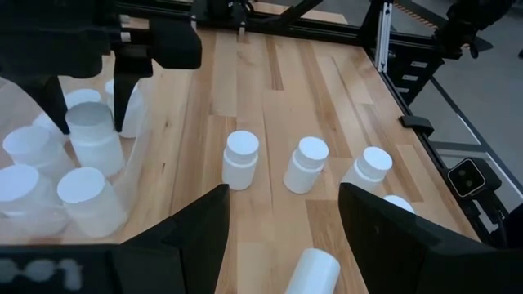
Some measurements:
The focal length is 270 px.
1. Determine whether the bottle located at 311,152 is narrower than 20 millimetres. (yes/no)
No.
